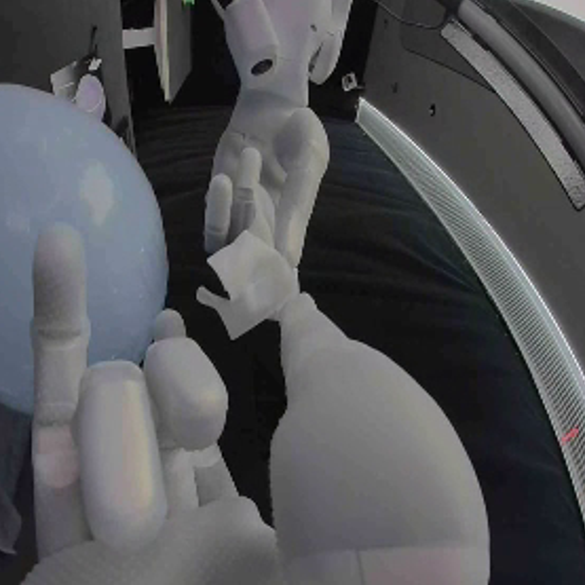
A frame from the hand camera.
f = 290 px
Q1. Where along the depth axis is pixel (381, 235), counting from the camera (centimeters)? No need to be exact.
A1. About 134 cm.

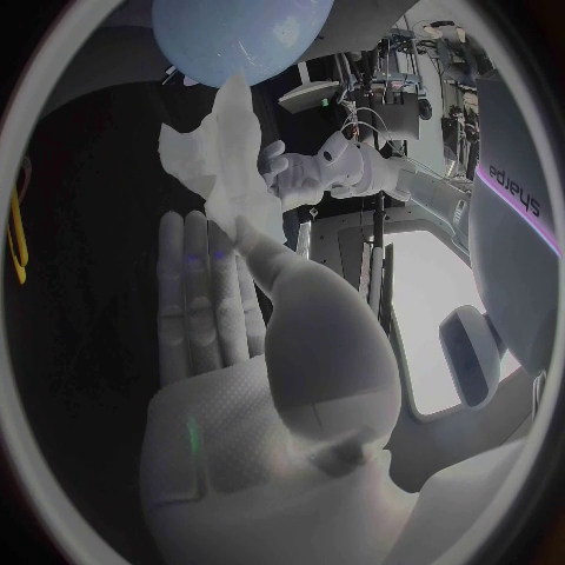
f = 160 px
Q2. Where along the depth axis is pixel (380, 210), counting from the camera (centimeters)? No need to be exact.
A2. About 60 cm.

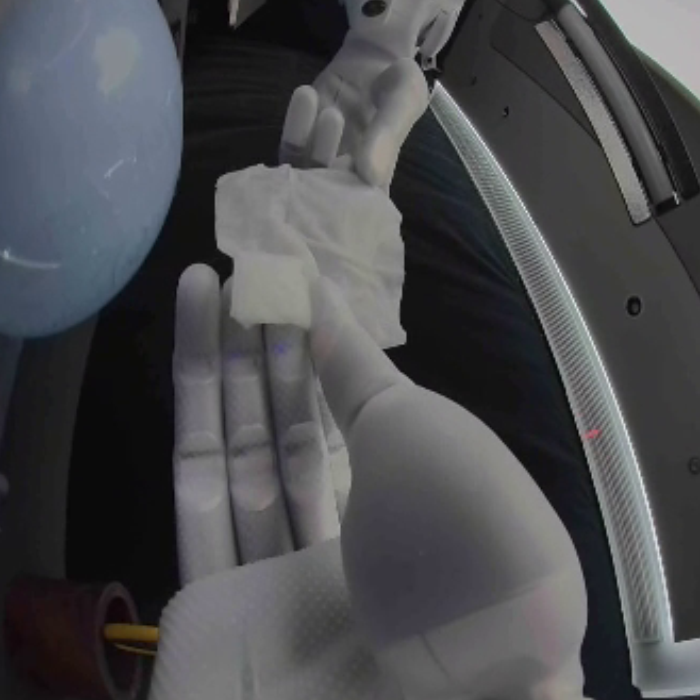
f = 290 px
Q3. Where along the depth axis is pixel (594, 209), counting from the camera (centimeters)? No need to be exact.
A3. About 99 cm.

